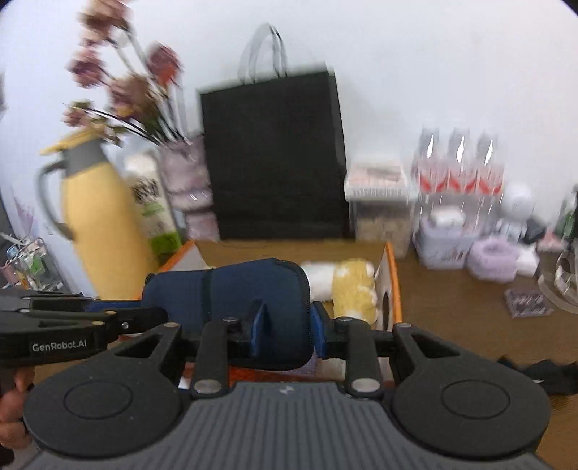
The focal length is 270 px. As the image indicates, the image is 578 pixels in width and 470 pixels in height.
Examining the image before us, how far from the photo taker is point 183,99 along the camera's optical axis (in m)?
0.517

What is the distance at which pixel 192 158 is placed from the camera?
0.477 metres

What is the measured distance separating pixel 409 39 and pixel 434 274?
418 millimetres

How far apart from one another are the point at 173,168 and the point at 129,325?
1.377ft

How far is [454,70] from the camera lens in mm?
343

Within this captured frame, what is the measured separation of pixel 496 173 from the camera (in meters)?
0.378

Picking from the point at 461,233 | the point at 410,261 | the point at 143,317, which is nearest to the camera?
the point at 143,317

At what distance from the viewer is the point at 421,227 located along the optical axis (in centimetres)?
41.6

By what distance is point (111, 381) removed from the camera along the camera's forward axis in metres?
0.049

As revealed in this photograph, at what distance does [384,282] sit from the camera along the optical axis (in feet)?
1.067

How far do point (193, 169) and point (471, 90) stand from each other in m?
0.555

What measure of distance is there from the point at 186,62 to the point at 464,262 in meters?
0.689

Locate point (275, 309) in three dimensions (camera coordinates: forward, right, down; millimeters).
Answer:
(144, -7, 36)

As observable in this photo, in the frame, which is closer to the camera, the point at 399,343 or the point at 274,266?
the point at 399,343

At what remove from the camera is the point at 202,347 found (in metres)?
0.074

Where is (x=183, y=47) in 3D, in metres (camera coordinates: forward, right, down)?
(0.456, -0.239, -0.439)

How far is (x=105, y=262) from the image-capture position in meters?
0.357

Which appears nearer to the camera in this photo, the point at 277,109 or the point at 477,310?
the point at 477,310

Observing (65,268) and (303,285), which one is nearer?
(303,285)

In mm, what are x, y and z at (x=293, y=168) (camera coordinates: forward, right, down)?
(431, 7, -122)

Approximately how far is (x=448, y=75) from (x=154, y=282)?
1.770 ft

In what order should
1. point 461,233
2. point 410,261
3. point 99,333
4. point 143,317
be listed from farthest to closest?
point 410,261 > point 461,233 > point 143,317 > point 99,333

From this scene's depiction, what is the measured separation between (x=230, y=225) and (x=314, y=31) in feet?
1.374
